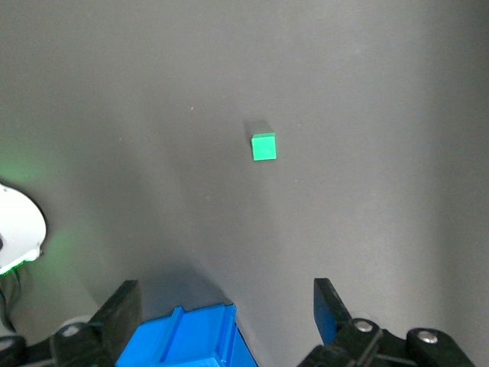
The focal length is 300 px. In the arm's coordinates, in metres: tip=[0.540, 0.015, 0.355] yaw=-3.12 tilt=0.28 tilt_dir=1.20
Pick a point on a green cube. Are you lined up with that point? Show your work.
Green cube: pixel (263, 148)
Spot straight below the gripper: (263, 153)
Error right in the picture ≈ 0.001 m
Error up in the picture ≈ 0.007 m
Picture right, in the arm's axes = (cos(yaw), sin(yaw)) = (cos(-3.12), sin(-3.12)) = (-1.000, -0.022)
Picture up, in the arm's axes = (-sin(yaw), cos(yaw)) = (0.022, -1.000)
Move = error right · picture right + error up · picture up = 0.001 · (-1.000, -0.022) + 0.007 · (0.022, -1.000) = (-0.001, -0.007) m
New position = tip + move = (0.540, 0.015) + (-0.001, -0.007) = (0.539, 0.008) m
Distance to move = √((-0.001)² + (-0.007)²) = 0.007 m
Lined up (within 0.02 m)? 0.007 < 0.02, so yes
